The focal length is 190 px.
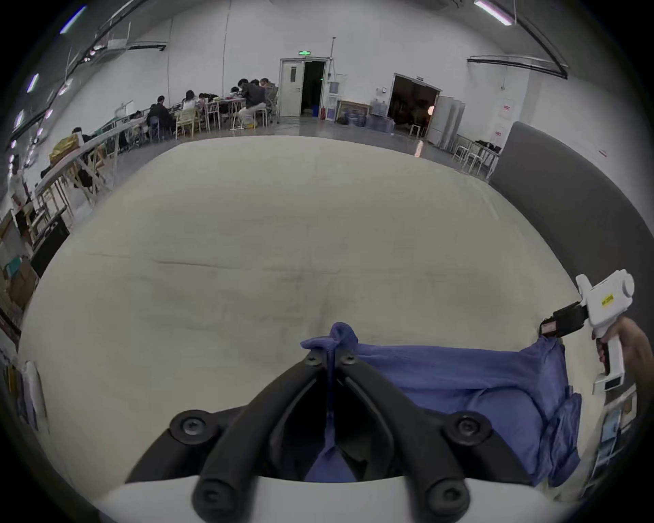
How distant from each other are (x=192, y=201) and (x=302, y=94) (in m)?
6.889

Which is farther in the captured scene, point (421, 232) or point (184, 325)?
point (421, 232)

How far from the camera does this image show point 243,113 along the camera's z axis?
296.8 centimetres

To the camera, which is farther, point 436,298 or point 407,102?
point 407,102

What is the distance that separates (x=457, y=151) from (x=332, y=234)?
21.870 feet

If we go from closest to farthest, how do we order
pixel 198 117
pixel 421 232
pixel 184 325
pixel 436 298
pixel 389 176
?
pixel 184 325 → pixel 436 298 → pixel 421 232 → pixel 389 176 → pixel 198 117

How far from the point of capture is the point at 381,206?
42.6cm

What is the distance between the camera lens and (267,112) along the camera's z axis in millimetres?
3500

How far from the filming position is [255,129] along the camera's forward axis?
11.049 feet

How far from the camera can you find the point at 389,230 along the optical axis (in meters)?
0.365

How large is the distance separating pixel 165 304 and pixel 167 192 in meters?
0.395

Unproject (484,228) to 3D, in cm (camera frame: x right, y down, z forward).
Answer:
(47.1, -10.0, 45.2)

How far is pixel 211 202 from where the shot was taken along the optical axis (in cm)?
37.1

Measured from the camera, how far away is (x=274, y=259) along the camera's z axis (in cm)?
27.9

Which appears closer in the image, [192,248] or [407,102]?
[192,248]

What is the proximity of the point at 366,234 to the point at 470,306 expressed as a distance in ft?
0.732

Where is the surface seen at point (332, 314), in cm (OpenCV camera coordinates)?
(0.7, 6.4, 23.0)

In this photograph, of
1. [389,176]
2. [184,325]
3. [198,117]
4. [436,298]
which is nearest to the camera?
[184,325]

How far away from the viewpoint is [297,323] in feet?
0.708

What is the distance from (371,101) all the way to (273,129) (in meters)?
3.481

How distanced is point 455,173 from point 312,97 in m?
6.517

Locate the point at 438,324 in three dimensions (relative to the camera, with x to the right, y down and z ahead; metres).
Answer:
(0.154, 0.087, 0.231)

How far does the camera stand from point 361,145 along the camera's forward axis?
33.87 inches
